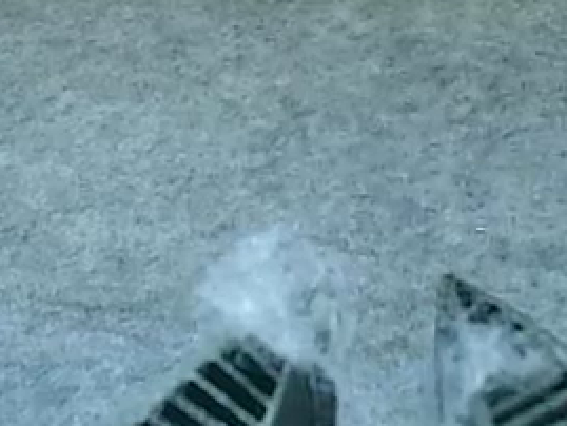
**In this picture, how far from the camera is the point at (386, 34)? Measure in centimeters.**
31.8

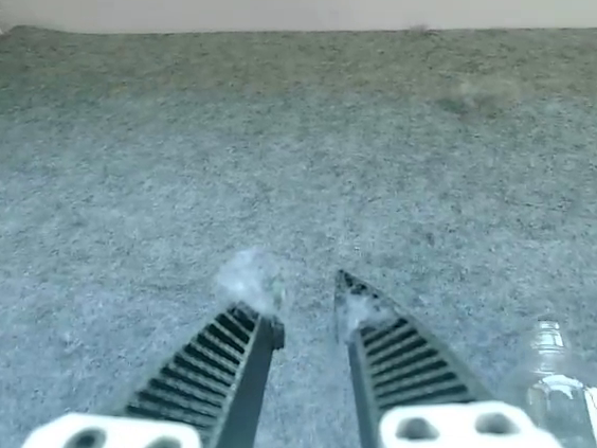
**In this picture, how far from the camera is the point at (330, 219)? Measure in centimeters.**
27.5

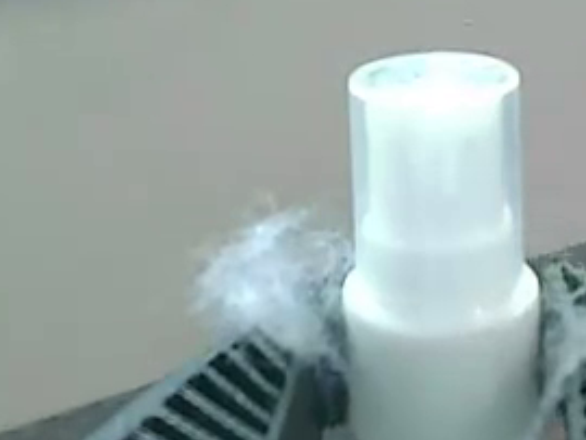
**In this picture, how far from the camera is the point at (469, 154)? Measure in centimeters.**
10.9

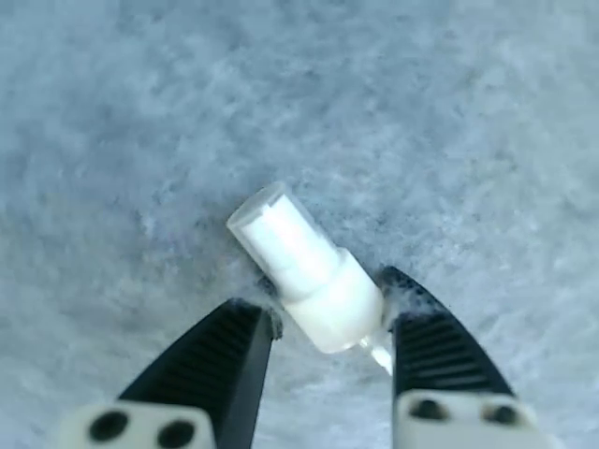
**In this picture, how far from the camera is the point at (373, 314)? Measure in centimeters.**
11.1

